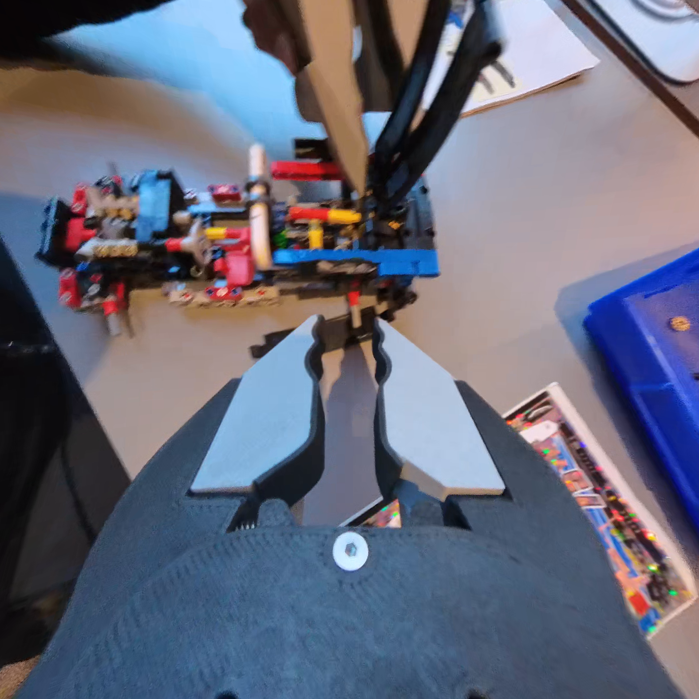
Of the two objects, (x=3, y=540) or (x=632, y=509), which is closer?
(x=632, y=509)

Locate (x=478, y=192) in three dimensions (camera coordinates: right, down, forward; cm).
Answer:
(11.3, -13.7, 25.6)

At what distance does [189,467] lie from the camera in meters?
0.067

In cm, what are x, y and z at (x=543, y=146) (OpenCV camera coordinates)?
(18.1, -19.0, 27.4)

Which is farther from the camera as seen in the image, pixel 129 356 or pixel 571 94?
pixel 571 94

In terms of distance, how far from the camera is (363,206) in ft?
0.594

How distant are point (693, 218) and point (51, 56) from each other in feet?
1.909

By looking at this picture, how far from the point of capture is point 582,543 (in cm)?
5.5

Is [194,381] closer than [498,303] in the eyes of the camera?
Yes

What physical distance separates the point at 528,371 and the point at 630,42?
0.398m

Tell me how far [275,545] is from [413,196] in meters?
0.202

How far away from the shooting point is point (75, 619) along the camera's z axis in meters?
0.045

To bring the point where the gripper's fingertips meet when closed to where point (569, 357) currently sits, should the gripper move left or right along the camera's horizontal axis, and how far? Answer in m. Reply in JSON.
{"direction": "right", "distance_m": 0.172}

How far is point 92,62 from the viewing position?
0.249 metres

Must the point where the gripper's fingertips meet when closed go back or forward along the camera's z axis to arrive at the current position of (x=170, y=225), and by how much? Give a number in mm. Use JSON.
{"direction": "forward", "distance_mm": 19}

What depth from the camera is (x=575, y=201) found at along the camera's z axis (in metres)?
0.263

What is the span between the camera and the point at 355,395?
207mm

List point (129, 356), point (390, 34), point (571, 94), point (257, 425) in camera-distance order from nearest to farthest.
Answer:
point (257, 425) → point (390, 34) → point (129, 356) → point (571, 94)

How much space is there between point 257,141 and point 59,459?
324mm

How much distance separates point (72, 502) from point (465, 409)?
1.109 feet

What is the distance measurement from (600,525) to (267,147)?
1.248ft

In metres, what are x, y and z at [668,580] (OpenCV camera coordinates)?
(0.213, 0.155, 0.196)

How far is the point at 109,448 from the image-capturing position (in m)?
0.267

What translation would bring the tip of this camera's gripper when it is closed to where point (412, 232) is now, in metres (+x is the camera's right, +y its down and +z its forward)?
(0.040, -0.061, 0.034)

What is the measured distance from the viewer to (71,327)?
200mm

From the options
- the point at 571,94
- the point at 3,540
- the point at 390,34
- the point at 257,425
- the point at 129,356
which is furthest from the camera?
the point at 571,94

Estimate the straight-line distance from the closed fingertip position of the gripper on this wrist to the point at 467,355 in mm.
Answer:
114
